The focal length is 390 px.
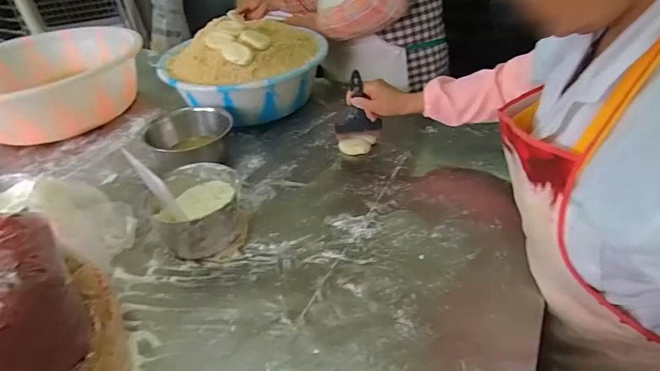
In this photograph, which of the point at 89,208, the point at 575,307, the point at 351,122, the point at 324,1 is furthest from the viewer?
the point at 324,1

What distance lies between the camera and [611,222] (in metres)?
0.374

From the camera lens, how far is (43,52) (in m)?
1.129

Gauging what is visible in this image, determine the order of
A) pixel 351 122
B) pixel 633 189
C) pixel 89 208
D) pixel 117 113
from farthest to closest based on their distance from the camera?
pixel 117 113 > pixel 351 122 > pixel 89 208 > pixel 633 189

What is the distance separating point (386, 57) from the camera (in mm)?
1091

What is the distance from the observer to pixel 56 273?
16.20 inches

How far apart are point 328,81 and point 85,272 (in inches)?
35.73

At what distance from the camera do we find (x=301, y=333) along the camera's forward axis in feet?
1.722

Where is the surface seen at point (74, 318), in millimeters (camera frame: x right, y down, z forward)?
(-270, 140, 414)

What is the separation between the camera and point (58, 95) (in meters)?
0.857

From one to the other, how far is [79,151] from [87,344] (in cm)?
62.5

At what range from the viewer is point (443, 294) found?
554 mm

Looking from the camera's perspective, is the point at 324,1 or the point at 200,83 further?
the point at 324,1

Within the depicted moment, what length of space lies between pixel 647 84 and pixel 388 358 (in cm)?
39.6

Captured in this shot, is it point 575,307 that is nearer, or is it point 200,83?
point 575,307

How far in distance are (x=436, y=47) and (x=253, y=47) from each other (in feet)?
1.772

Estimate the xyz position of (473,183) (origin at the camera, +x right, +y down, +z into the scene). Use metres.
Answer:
(0.267, -0.004, 0.730)

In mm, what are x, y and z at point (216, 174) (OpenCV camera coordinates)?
(-202, -20, 701)

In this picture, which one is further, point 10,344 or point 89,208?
point 89,208

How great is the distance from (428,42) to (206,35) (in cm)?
59.8

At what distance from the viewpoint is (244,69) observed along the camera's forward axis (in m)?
0.859

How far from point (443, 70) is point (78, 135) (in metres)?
0.998

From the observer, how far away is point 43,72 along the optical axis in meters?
1.140
